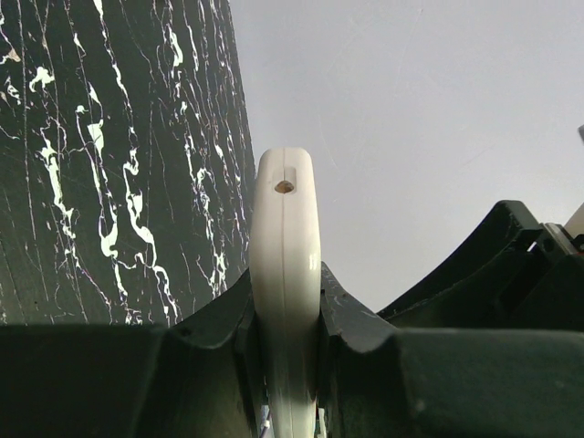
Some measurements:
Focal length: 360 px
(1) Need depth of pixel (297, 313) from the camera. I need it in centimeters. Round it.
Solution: It's 8cm away.
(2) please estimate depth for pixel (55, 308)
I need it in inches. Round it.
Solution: The camera is 8in from pixel (55, 308).
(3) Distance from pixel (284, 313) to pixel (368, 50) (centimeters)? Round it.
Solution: Roughly 68cm.
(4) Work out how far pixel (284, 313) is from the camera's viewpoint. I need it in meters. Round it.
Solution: Roughly 0.08m from the viewpoint.
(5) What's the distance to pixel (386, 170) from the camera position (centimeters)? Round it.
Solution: 70cm, roughly.
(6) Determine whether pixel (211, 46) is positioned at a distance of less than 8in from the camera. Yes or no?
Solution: No.
